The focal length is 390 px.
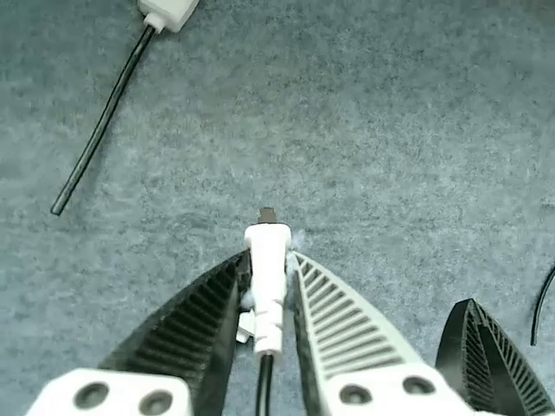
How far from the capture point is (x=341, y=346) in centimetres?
8.8

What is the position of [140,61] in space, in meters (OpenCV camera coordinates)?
(-0.089, -0.096, 0.255)

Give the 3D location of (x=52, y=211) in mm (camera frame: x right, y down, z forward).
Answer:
(-132, 1, 231)

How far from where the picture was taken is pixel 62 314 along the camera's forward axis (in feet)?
0.754

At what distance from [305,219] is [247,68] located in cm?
11.4

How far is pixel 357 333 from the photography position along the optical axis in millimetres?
91

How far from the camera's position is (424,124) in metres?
0.313

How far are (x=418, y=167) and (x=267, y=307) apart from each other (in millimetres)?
228

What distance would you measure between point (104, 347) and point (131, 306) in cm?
2.7

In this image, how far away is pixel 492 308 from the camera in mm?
321

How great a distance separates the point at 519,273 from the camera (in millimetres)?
331

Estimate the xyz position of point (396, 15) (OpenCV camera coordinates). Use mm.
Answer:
(95, -155, 315)

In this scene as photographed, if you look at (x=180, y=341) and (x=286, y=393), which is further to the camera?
(x=286, y=393)

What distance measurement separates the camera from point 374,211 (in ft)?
0.966

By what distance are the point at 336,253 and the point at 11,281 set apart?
0.666ft

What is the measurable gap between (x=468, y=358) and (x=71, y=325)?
21.9 cm

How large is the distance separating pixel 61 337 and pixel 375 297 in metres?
0.207

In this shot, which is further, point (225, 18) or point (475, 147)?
point (475, 147)

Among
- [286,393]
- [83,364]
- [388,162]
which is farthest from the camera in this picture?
[388,162]

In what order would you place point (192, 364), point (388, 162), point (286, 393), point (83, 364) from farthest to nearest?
point (388, 162) > point (286, 393) > point (83, 364) > point (192, 364)

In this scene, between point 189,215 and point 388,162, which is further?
point 388,162

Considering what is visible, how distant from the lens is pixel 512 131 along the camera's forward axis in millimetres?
339

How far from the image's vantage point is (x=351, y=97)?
29.7 cm
